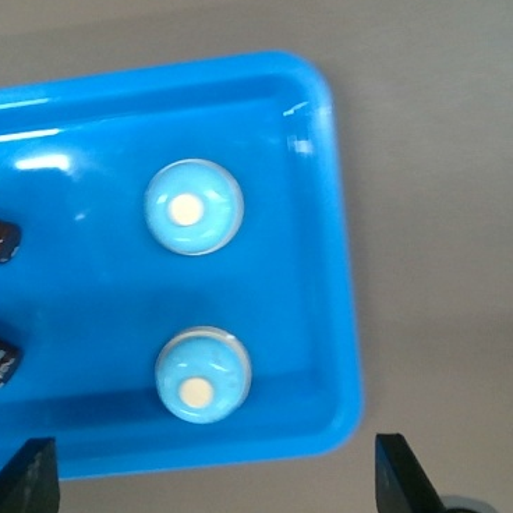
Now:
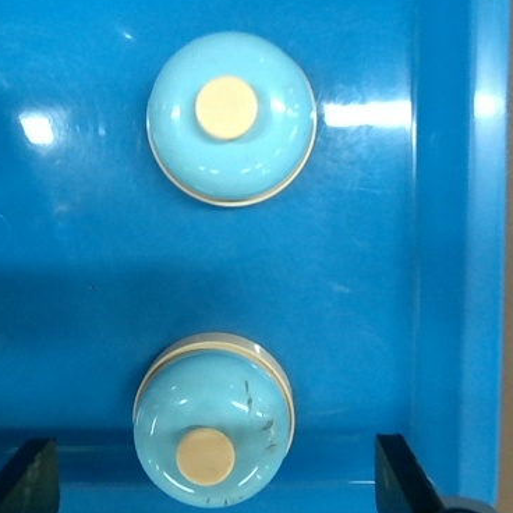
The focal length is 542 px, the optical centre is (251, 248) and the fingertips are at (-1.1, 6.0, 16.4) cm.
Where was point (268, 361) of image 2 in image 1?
[230, 338]
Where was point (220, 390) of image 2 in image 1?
[201, 357]
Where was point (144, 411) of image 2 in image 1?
[160, 372]
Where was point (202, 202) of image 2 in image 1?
[184, 252]
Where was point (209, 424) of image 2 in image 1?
[196, 376]
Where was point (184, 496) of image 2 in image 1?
[187, 417]
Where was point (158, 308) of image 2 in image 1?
[164, 315]
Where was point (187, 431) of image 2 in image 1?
[185, 381]
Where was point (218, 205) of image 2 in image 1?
[193, 252]
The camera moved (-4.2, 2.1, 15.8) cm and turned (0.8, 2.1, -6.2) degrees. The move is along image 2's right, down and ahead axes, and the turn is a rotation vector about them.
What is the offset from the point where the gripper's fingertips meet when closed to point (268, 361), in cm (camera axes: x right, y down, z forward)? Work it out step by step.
Same point in image 1: (230, 338)
Lens distortion: small
Without the rotation = (230, 338) rotated by (-0.8, -2.1, 6.2) degrees = (200, 342)
Disparity in x = 200 − 268 = -68 px
Pixels from centre = 200 − 251 = -51 px
Depth = (focal length × move right − pixels from centre × move ahead) / disparity = (542 × (-4.2) − (-51) × 15.8) / (-68) = (-2276.4 − (-805.8)) / (-68) = -1470.6 / (-68) = 21.6 cm
Right of the camera = (x − centre x) × depth / focal length = (268 − 251) × 21.6 / 542 = 0.7 cm
Down from the camera = (y − centre y) × depth / focal length = (361 − 248) × 21.6 / 542 = 4.5 cm
Offset = (right, down, depth) − fingertips = (0.7, 4.5, 21.6) − (-1.1, 6.0, 16.4) = (1.8, -1.5, 5.2) cm
Between the fingers? no
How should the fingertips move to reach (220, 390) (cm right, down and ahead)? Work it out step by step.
Same point in image 1: (201, 357)
Lens distortion: small
Without the rotation = (201, 357) rotated by (-0.8, -2.1, 6.2) degrees = (169, 358)
Disparity in x = 169 − 220 = -51 px
Pixels from centre = 169 − 251 = -82 px
Depth = (focal length × move right − pixels from centre × move ahead) / disparity = (542 × (-4.2) − (-82) × 15.8) / (-51) = (-2276.4 − (-1295.6)) / (-51) = -980.8 / (-51) = 19.2 cm
Right of the camera = (x − centre x) × depth / focal length = (220 − 251) × 19.2 / 542 = -1.1 cm
Down from the camera = (y − centre y) × depth / focal length = (390 − 248) × 19.2 / 542 = 5.0 cm
Offset = (right, down, depth) − fingertips = (-1.1, 5.0, 19.2) − (-1.1, 6.0, 16.4) = (0.0, -1.0, 2.8) cm
Between the fingers? no
